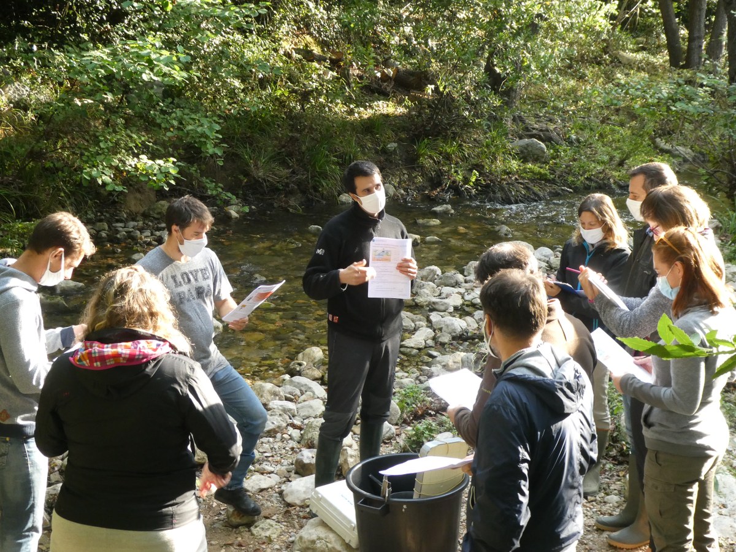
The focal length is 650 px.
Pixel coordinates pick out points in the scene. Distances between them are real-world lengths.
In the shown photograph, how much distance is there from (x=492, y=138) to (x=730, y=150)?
5.67 meters

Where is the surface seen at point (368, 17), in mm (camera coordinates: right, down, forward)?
(5, -4626, 11695)

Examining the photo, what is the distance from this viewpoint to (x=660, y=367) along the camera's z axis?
251 centimetres

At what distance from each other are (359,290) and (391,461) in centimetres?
91

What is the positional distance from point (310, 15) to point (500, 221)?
6027 millimetres

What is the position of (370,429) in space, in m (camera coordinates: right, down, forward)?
(0.01, 0.85, 3.64)

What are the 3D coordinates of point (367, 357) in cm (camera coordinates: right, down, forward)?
(0, 43, 344)

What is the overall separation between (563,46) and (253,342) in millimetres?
9300

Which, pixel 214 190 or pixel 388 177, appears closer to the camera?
pixel 214 190

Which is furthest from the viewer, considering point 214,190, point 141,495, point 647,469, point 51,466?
point 214,190

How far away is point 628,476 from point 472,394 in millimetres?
1287

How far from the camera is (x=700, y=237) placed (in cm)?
248

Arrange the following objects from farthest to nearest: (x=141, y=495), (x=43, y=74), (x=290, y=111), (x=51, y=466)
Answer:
(x=290, y=111) → (x=43, y=74) → (x=51, y=466) → (x=141, y=495)

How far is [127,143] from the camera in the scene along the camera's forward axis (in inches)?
300

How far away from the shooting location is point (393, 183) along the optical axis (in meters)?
12.5

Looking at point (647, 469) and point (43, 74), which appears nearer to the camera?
point (647, 469)

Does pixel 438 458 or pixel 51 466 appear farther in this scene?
pixel 51 466

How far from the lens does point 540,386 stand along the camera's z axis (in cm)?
193

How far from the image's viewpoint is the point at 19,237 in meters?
8.10

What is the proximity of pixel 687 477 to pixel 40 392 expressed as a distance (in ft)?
7.99

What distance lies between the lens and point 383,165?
12.8 meters

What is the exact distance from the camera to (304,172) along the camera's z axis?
11.8 meters

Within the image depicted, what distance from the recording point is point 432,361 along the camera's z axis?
5.98 meters
